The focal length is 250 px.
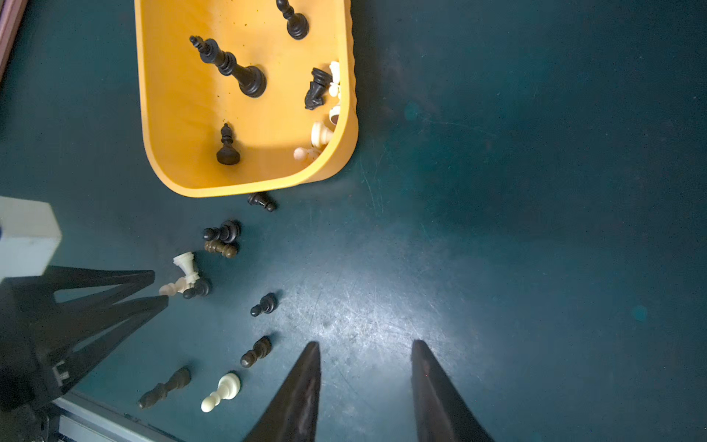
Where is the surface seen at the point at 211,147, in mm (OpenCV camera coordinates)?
(-139, -63, 235)

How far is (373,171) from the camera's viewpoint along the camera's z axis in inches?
8.61

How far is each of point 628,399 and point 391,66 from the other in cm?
29.5

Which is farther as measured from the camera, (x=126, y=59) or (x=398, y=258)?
(x=126, y=59)

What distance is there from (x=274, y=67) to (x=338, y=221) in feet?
0.49

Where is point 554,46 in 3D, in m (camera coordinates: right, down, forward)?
(0.149, -0.120, 0.186)

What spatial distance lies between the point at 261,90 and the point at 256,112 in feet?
0.07

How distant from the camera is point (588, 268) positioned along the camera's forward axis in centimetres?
18.1

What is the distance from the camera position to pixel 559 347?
185 millimetres

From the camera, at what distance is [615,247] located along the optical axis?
0.18 metres

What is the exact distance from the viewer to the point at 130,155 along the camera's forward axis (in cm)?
28.7

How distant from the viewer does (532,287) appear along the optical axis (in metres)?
0.19

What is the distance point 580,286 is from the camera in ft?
0.60

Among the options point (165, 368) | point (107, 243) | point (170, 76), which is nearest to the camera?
point (170, 76)

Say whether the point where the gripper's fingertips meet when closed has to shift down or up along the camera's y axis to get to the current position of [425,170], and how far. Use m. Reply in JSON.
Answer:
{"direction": "up", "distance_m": 0.088}

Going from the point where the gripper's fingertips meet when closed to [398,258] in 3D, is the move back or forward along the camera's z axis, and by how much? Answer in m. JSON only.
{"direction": "forward", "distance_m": 0.118}

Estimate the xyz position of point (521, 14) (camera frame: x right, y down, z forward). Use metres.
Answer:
(0.128, -0.147, 0.192)

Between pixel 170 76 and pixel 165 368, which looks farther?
pixel 165 368

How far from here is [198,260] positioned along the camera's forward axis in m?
0.26

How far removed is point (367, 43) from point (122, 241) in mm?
339

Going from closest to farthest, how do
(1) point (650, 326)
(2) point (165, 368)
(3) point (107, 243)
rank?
(1) point (650, 326), (2) point (165, 368), (3) point (107, 243)

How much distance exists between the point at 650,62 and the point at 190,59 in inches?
14.19

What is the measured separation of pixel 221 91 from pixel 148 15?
67 mm

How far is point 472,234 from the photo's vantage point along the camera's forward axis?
19.9cm

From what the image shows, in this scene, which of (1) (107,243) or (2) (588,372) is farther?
(1) (107,243)

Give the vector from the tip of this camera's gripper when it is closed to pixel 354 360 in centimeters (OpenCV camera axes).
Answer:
(-0.3, 6.9, 12.7)

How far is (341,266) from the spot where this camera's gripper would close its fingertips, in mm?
131
